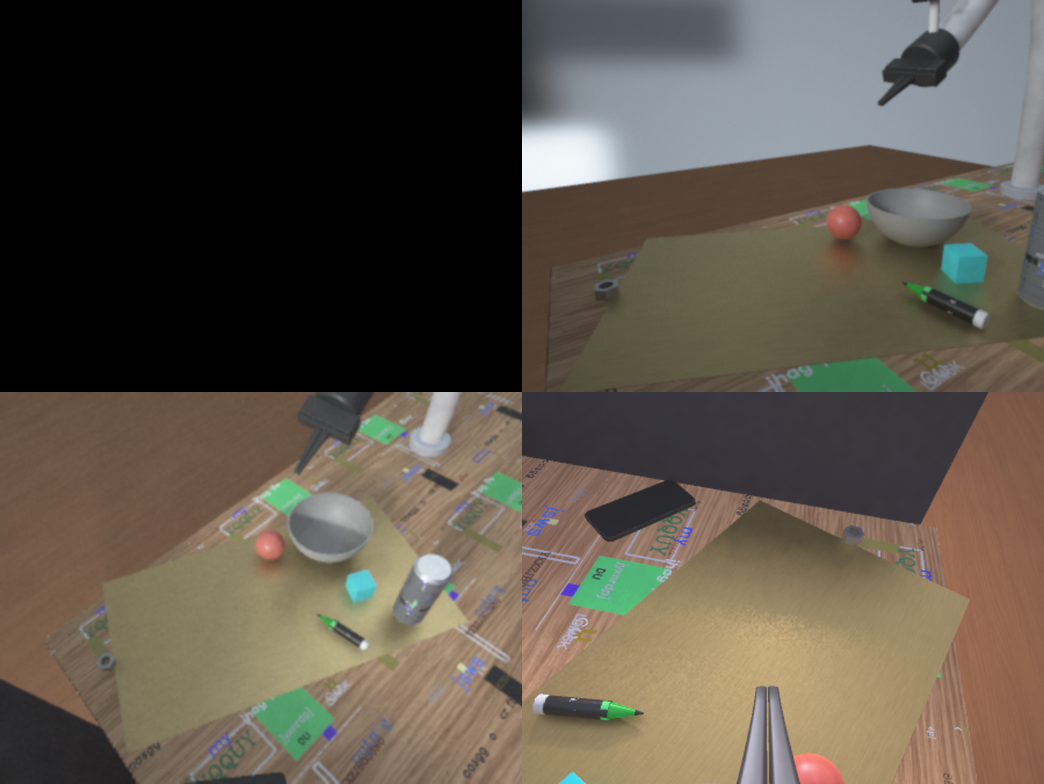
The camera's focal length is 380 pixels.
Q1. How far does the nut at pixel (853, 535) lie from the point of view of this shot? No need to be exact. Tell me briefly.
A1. Estimated at 56 cm.

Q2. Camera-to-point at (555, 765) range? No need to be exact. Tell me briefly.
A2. That's 31 cm.

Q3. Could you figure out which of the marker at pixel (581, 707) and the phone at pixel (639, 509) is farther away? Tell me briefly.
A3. It would be the phone.

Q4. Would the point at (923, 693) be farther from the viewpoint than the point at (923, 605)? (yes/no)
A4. no

